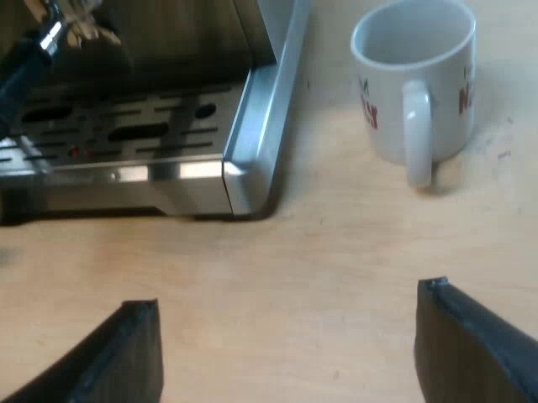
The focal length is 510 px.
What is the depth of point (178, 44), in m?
0.439
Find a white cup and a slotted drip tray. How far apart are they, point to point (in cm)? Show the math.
White cup: pixel (414, 48), depth ≈ 39.0 cm
Slotted drip tray: pixel (73, 130), depth ≈ 44.8 cm
Gap across the image ≈ 28.4 cm
Depth gap = 44.8 - 39.0 = 5.8 cm
Total distance = √(gap across the image² + depth gap²) = √(28.4² + 5.8²) = 29.0 cm
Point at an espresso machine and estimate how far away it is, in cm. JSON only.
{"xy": [154, 111], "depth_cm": 43.4}
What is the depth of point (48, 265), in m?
0.432
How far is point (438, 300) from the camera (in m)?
0.102
